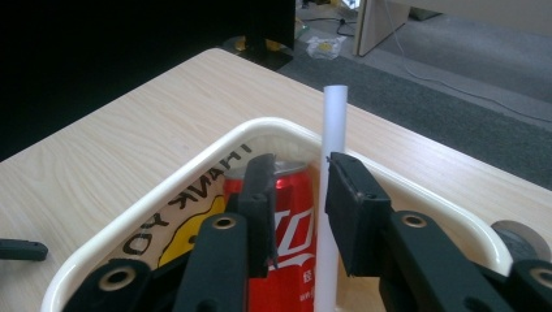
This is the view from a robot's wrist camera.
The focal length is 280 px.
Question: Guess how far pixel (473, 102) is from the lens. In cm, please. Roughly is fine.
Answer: 130 cm

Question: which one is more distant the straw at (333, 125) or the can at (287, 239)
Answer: The can

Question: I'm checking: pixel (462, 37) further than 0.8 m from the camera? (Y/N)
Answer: Y

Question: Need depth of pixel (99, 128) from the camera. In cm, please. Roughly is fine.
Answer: 42 cm

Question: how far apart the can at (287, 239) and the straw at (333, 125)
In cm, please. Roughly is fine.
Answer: 7 cm

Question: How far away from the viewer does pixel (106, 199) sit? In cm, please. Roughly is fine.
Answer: 33 cm

